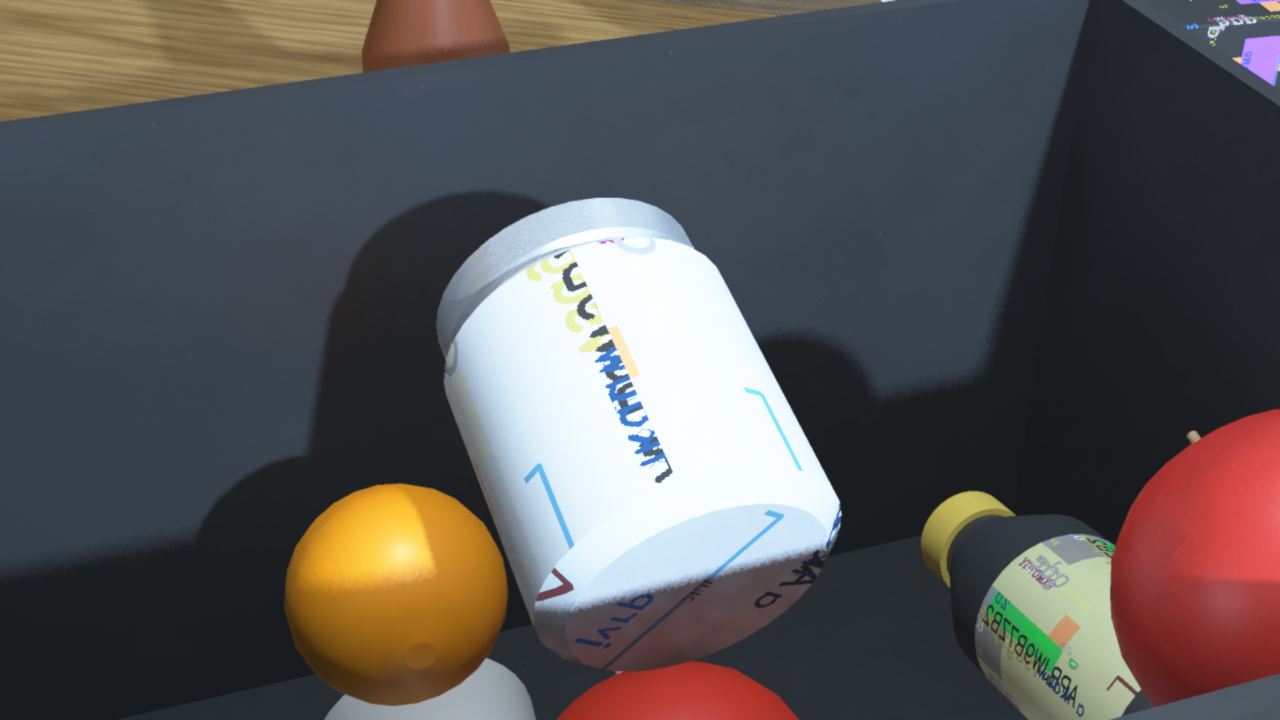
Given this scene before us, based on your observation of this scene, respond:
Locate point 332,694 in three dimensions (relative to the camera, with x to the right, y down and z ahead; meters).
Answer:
(-0.105, 0.114, 0.607)

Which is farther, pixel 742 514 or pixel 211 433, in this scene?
pixel 211 433

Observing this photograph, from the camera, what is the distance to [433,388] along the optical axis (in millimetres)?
569

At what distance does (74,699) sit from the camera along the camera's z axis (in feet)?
1.924

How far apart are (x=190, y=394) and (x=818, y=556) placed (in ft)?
0.687

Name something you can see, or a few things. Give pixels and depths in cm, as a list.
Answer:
- bottle (1033, 607): 48.0 cm

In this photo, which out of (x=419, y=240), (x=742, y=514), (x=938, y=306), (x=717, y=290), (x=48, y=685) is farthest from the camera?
(x=938, y=306)

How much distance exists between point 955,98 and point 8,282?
0.296 m

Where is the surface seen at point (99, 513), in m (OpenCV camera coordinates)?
(-0.167, 0.047, 0.552)

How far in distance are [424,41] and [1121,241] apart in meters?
0.279

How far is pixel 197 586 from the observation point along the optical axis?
1.899 feet

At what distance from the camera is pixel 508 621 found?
2.075 ft

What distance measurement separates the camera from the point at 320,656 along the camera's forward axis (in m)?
0.480

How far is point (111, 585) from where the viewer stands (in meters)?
0.567

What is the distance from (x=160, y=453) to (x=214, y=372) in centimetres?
3.2

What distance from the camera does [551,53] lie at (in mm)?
522

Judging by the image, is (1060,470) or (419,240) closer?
(419,240)

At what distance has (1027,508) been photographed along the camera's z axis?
67.9cm
